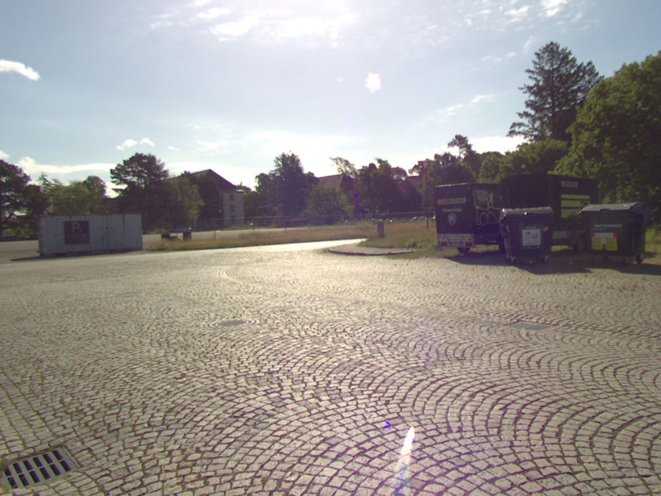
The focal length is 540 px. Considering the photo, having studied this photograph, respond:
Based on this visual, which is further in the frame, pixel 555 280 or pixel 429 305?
pixel 555 280

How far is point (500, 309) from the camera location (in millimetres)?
8121

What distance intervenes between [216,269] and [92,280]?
3609mm

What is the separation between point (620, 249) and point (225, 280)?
378 inches

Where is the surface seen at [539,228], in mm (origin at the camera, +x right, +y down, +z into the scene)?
(5334, -469, 13540)

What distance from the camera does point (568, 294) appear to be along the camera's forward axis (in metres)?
8.77

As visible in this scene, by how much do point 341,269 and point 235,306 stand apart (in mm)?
6222

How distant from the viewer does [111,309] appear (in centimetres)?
960

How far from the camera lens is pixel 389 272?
43.7ft

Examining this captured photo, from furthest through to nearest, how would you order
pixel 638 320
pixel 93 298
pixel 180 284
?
pixel 180 284
pixel 93 298
pixel 638 320

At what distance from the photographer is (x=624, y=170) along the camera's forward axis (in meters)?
35.1

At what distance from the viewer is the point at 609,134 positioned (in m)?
29.5

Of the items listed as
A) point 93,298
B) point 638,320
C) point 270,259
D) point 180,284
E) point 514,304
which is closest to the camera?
point 638,320

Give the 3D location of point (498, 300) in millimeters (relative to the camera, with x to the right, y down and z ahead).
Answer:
(2724, 825, 8704)

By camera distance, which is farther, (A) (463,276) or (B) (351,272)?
(B) (351,272)

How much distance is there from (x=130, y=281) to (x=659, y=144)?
1067 inches

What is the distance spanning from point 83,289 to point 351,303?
7.97m

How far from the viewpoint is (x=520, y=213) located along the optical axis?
44.5 feet

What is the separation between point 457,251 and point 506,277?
23.3ft

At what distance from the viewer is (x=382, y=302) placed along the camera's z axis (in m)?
9.18

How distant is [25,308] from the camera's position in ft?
35.2

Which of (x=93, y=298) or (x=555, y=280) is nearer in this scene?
(x=555, y=280)

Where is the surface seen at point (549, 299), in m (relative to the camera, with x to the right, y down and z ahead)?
(3.43, 0.79, 8.38)
